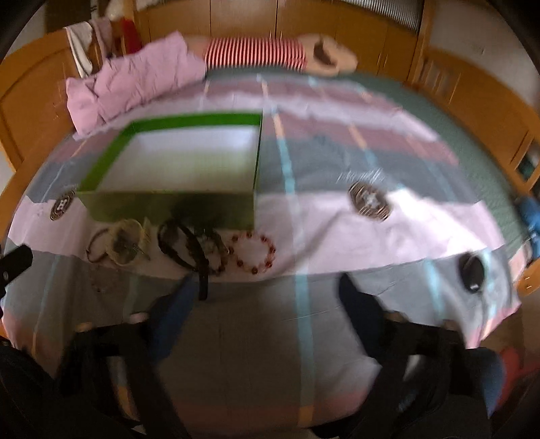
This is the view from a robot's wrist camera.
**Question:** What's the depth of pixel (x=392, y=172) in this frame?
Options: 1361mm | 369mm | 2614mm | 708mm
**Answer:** 369mm

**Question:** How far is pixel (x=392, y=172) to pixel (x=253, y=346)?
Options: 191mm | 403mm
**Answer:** 403mm

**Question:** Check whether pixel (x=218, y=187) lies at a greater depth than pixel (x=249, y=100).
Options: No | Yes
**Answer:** No

